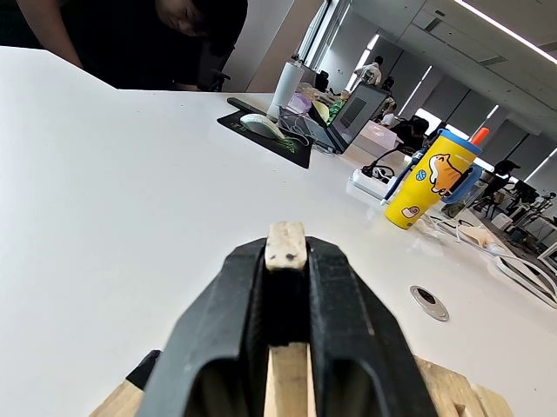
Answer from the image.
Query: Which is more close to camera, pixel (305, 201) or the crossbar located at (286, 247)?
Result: The crossbar located at (286, 247).
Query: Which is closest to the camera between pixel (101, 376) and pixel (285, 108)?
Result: Pixel (101, 376).
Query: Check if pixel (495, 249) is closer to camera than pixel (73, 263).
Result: No.
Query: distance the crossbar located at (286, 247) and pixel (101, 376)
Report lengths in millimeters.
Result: 135 millimetres.
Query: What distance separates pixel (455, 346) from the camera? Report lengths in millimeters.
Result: 311 millimetres.
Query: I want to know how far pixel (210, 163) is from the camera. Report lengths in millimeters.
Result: 407 millimetres.
